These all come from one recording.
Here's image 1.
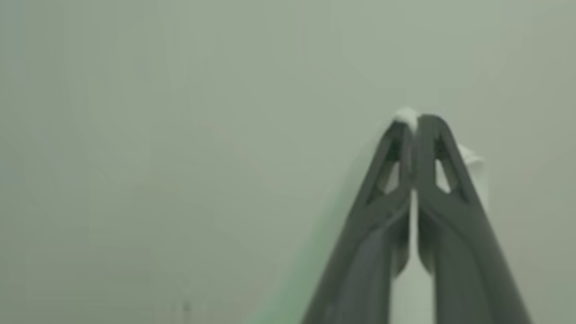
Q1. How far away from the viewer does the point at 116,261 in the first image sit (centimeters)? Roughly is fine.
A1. The camera is 36 cm from the point at 116,261 in the first image.

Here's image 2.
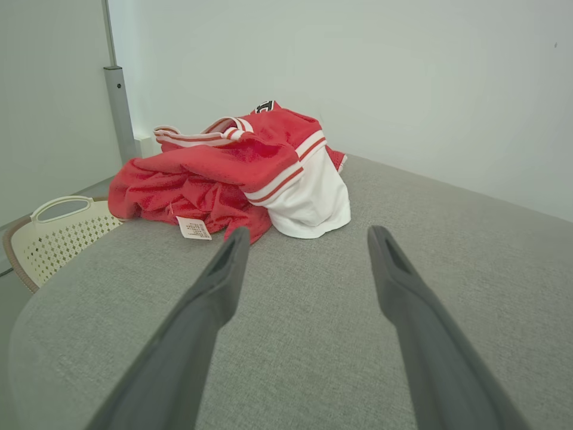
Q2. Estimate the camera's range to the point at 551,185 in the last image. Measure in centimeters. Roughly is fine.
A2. 56 cm or so.

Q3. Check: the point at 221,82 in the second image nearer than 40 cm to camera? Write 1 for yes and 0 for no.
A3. 0

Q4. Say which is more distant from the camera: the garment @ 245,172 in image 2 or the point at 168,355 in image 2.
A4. It's the garment @ 245,172 in image 2.

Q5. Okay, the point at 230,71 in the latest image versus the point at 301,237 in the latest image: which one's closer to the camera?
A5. The point at 301,237 in the latest image, by the look of it.

